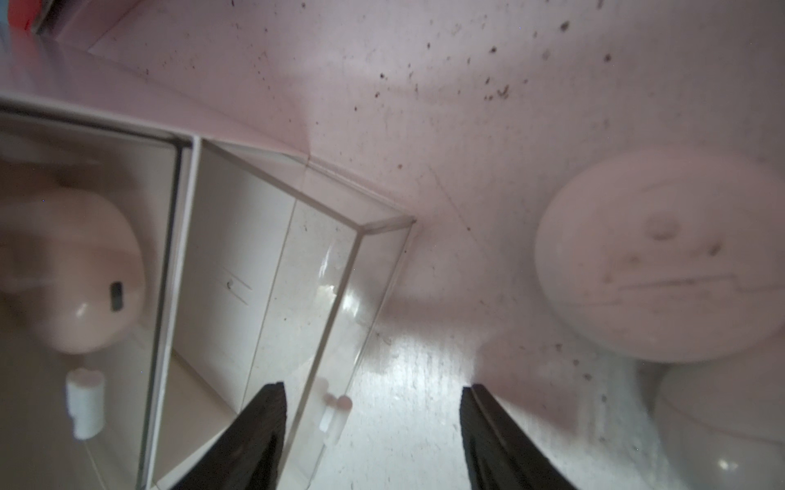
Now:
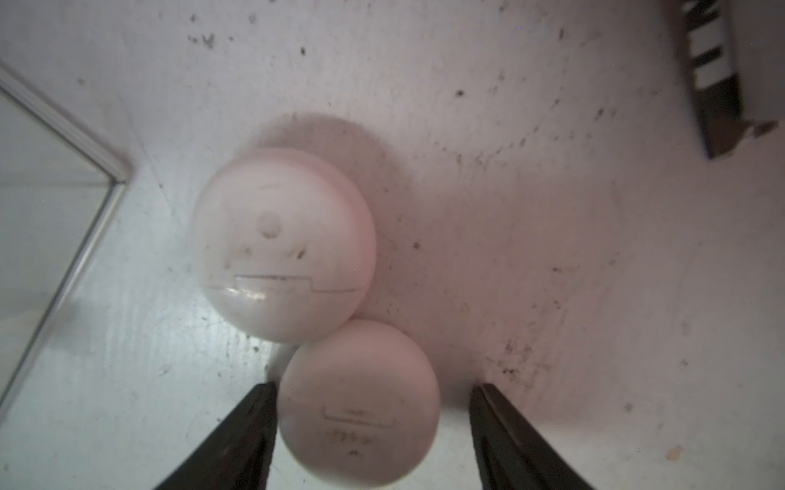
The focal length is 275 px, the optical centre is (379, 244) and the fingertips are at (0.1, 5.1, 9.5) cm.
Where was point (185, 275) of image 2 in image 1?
[498, 305]
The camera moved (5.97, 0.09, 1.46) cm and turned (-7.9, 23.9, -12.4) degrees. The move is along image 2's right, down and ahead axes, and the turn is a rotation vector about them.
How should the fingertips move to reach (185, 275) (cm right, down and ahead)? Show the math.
Match in image 1: (498, 305)
Lens distortion: small
Corrected for the turn = (498, 305) rotated by (7.9, -23.9, 12.4) degrees = (366, 273)
Disparity in x = 366 - 185 = 181 px
Pixels from centre = 366 - 379 = -13 px
Depth = (focal length * move right - pixels from centre * move ahead) / disparity = (275 * 5.97 - (-13) * 1.46) / 181 = (1641.75 - (-18.98)) / 181 = 1660.73 / 181 = 9.2 cm
Right of the camera = (x - centre x) * depth / focal length = (185 - 379) * 9.2 / 275 = -6.5 cm
Down from the camera = (y - centre y) * depth / focal length = (275 - 244) * 9.2 / 275 = 1.0 cm
From the fingertips = (right, down, depth) - fingertips = (-6.5, 1.0, 9.2) - (0.1, 5.1, 9.5) = (-6.6, -4.1, -0.3) cm
Between the fingers? no
